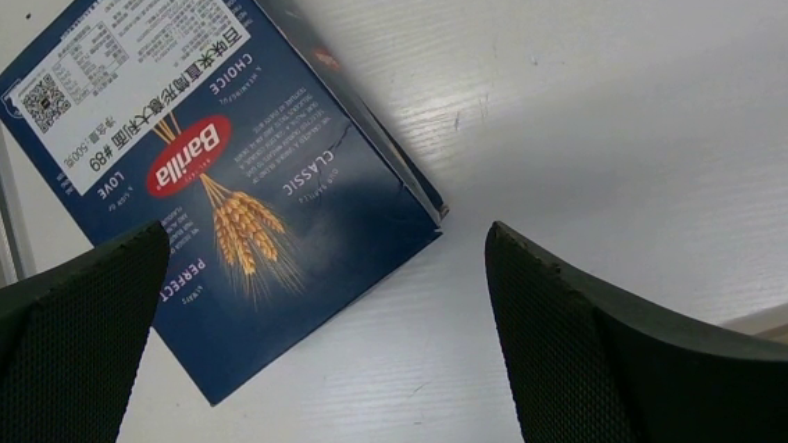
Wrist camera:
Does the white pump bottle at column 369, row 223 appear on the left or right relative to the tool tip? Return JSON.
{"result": null}
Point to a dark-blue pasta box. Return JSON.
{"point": [221, 178]}
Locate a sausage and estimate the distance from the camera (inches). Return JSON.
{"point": null, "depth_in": null}
